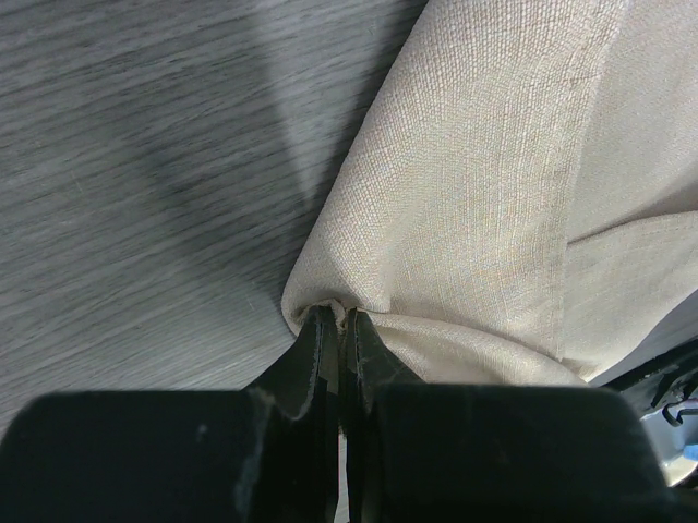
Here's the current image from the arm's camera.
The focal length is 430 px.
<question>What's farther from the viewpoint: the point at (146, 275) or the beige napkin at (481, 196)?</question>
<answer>The beige napkin at (481, 196) is more distant.</answer>
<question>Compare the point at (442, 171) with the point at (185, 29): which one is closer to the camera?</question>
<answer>Closer: the point at (185, 29)</answer>
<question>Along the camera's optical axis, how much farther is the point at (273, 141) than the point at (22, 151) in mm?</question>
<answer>Approximately 20 mm.</answer>
